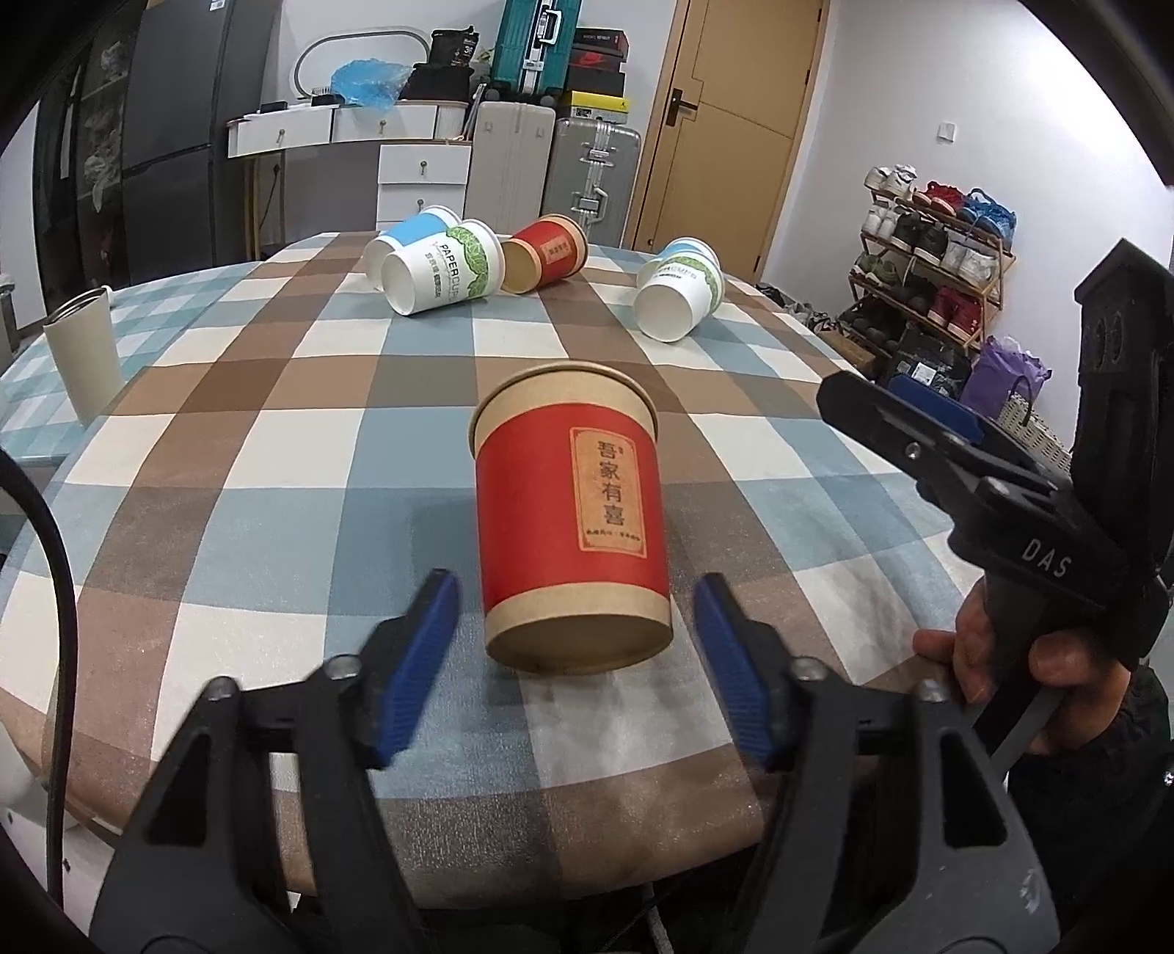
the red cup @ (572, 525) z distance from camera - 11.6 centimetres
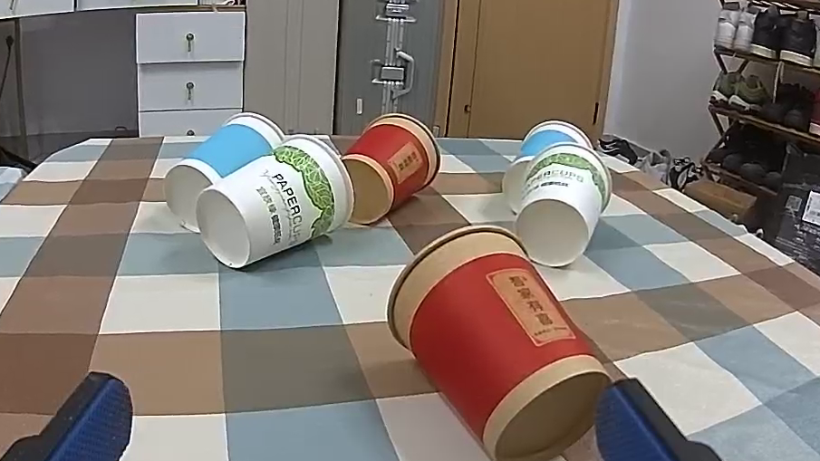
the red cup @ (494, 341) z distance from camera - 19.8 centimetres
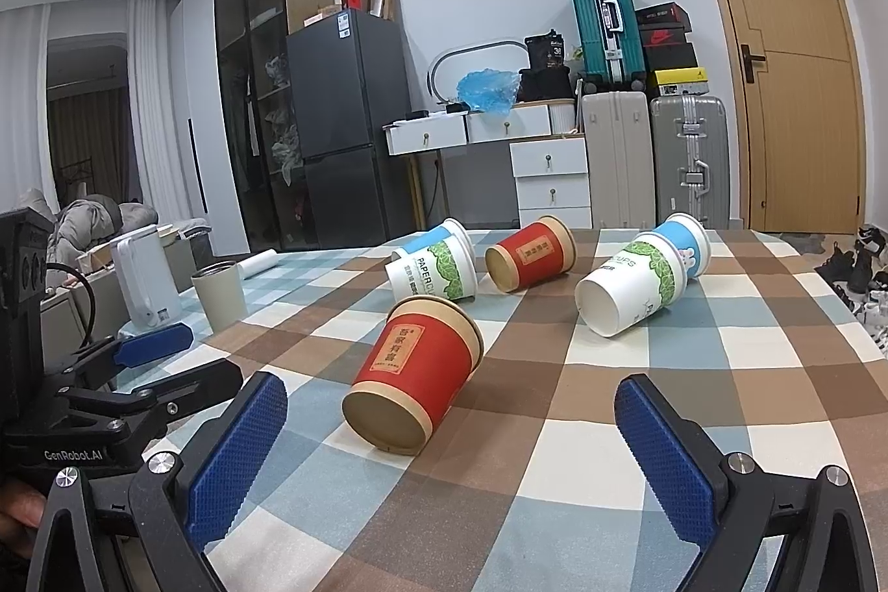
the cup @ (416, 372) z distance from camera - 21.5 centimetres
